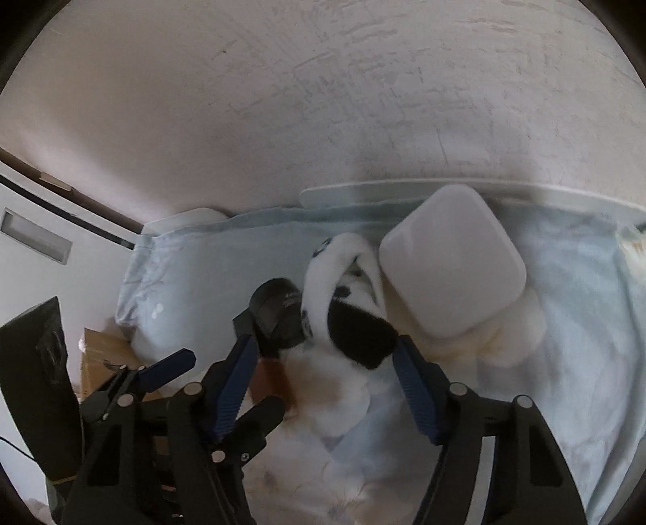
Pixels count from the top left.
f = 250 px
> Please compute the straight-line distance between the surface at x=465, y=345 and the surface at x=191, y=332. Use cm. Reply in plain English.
The actual distance between the surface at x=465, y=345 and the surface at x=191, y=332 is close to 22.5 cm.
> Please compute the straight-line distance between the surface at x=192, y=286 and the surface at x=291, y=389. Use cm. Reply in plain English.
The actual distance between the surface at x=192, y=286 and the surface at x=291, y=389 is close to 16.5 cm.
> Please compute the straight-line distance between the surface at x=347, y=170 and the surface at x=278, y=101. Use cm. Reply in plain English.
The actual distance between the surface at x=347, y=170 and the surface at x=278, y=101 is close to 4.5 cm.
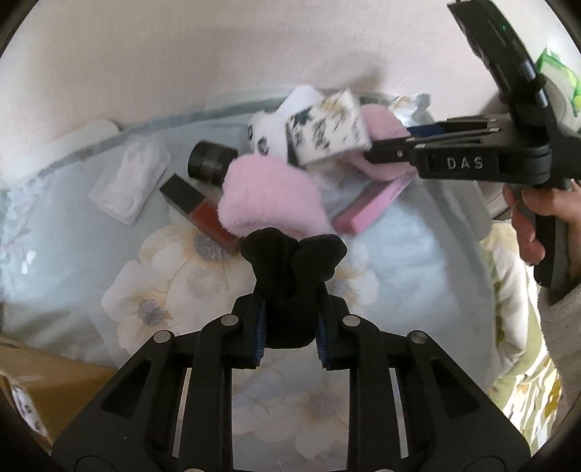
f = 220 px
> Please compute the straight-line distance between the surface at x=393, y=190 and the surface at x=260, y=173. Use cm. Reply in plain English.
The actual distance between the surface at x=393, y=190 and the surface at x=260, y=173 is close to 11.2 cm.
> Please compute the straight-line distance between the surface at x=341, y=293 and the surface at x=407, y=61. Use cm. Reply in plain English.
The actual distance between the surface at x=341, y=293 and the surface at x=407, y=61 is close to 24.6 cm.
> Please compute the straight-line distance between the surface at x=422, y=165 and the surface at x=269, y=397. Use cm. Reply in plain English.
The actual distance between the surface at x=422, y=165 and the surface at x=269, y=397 is close to 18.6 cm.
